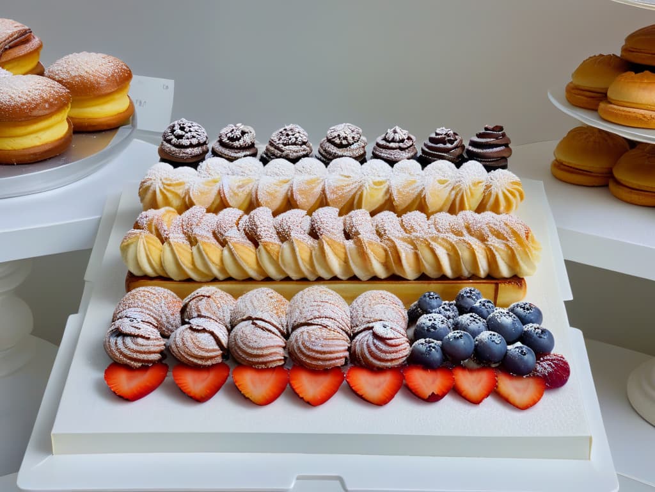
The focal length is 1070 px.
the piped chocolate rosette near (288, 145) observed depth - 71 cm.
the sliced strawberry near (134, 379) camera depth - 56 cm.
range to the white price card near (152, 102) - 86 cm.
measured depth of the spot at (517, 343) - 58 cm.
